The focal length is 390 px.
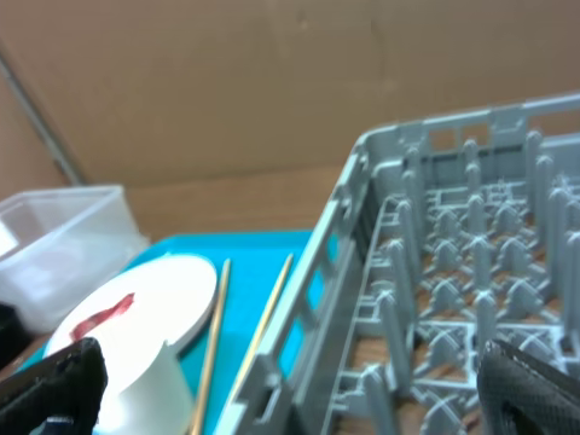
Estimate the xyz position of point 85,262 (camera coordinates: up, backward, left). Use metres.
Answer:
(-0.058, -0.499, 0.262)

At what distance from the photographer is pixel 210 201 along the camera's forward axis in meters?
0.695

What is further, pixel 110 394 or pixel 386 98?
pixel 386 98

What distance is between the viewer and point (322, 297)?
0.934ft

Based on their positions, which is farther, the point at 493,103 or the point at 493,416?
the point at 493,103

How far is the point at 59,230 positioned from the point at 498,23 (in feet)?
1.907

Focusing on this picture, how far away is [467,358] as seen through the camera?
265 millimetres

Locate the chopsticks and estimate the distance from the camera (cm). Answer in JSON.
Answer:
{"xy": [213, 335], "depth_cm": 37.1}

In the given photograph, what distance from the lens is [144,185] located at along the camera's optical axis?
89.8 cm

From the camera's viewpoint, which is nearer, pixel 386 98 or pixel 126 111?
pixel 386 98

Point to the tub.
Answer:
(28, 247)

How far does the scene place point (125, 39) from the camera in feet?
2.297

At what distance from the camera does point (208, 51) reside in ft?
2.115

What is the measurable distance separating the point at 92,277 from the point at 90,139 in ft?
1.633

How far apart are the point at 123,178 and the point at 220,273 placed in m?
0.561

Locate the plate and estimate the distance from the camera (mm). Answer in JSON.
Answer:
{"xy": [143, 307], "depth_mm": 429}

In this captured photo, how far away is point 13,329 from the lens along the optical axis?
452 mm

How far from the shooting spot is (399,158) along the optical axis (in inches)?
17.80

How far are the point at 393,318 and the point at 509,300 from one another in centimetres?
11.4

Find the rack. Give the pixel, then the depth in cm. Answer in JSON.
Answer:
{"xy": [487, 266], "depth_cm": 24.9}

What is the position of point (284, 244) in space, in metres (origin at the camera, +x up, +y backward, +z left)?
(-0.033, -0.479, 0.007)
